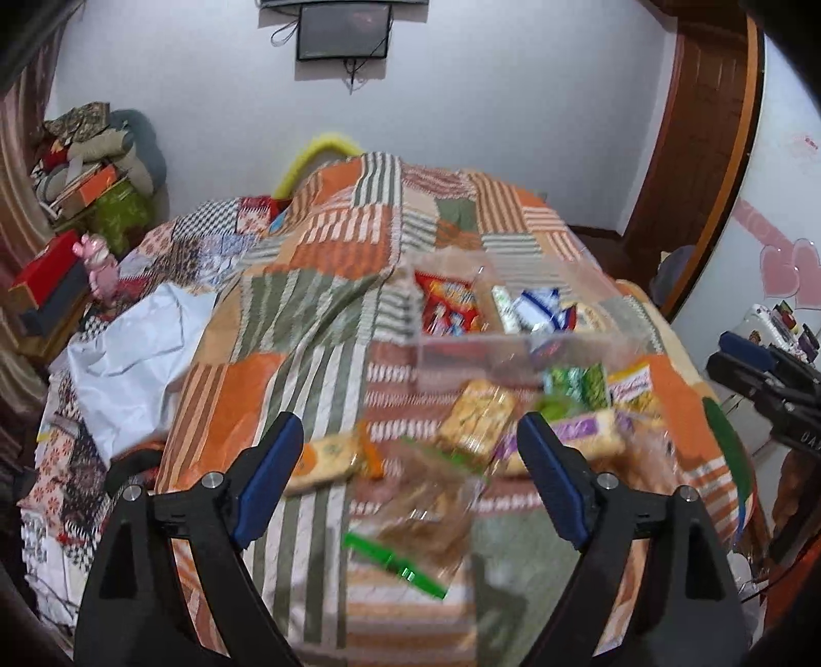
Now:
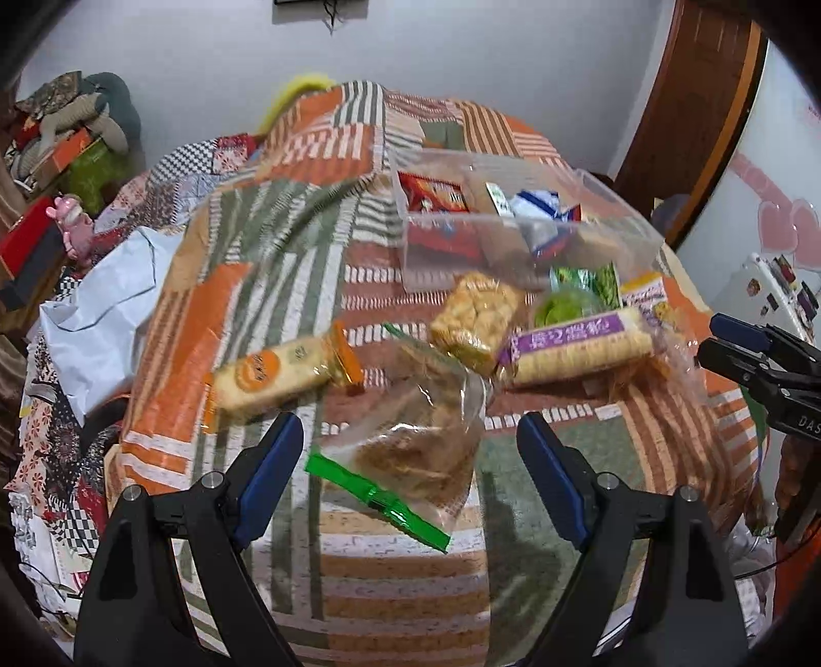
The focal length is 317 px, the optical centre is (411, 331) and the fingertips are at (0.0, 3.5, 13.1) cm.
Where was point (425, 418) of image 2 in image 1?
[432, 507]
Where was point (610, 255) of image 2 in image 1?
[601, 351]
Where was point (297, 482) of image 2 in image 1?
[330, 545]
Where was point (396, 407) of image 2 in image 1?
[410, 499]
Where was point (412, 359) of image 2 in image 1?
[422, 464]
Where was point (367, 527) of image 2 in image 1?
[384, 582]
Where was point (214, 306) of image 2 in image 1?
[251, 392]
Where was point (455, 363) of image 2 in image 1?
[456, 466]
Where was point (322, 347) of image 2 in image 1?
[350, 445]
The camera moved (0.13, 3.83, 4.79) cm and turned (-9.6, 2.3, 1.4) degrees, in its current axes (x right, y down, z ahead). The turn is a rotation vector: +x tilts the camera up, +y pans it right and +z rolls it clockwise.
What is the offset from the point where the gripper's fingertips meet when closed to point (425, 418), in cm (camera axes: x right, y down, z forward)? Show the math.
Same point in image 1: (432, 507)
Lens distortion: too large to triangulate
Depth by eye ≈ 13.4 cm
Right of the camera = (x - centre x) · depth / focal length = (425 - 411) · 13.4 / 317 = 0.6 cm
Down from the camera = (y - centre y) · depth / focal length = (418 - 331) · 13.4 / 317 = 3.7 cm
Offset = (right, down, depth) - fingertips = (0.6, 3.7, 13.4) - (0.0, 3.5, 13.1) = (0.6, 0.2, 0.3) cm
Between the fingers? yes
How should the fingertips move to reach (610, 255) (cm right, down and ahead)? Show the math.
Same point in image 1: (601, 351)
Lens distortion: too large to triangulate
Depth by eye ≈ 23.4 cm
Right of the camera ≈ 17.7 cm
Down from the camera ≈ -6.7 cm
Offset = (right, down, depth) - fingertips = (17.7, -6.7, 23.4) - (0.0, 3.5, 13.1) = (17.7, -10.2, 10.3) cm
Between the fingers? no
